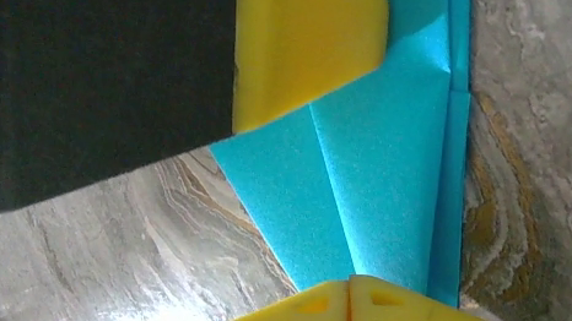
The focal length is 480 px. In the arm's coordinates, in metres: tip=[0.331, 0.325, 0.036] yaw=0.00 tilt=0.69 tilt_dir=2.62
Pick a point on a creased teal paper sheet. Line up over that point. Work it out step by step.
Creased teal paper sheet: pixel (350, 184)
Spot straight below the gripper: (389, 274)
Error right in the image ≈ -0.009 m
Error up in the image ≈ 0.019 m
Image right, in the arm's axes = (cos(yaw), sin(yaw)) = (cos(0.00), sin(0.00)) = (1.000, 0.000)
Image up, in the arm's axes = (-sin(yaw), cos(yaw)) = (0.000, 1.000)
Move = error right × image right + error up × image up = -0.009 × (1.000, 0.000) + 0.019 × (0.000, 1.000) = (-0.009, 0.019) m
New position = tip + move = (0.331, 0.325) + (-0.009, 0.019) = (0.322, 0.344) m
Distance to move = √((-0.009)² + 0.019²) = 0.021 m
Lined up to begin with (within 0.02 m)? 0.021 ≥ 0.02, so no
